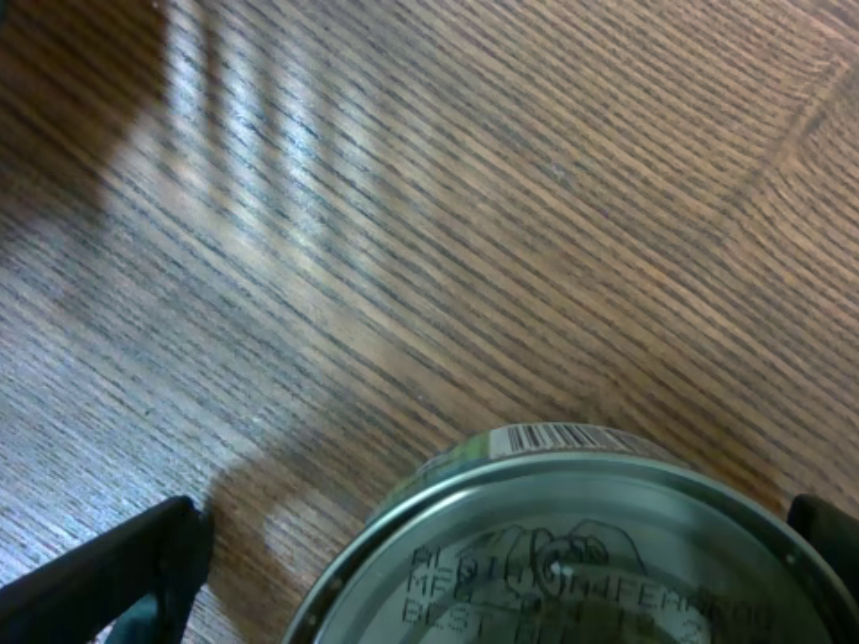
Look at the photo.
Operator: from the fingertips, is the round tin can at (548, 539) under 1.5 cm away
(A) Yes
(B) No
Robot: (B) No
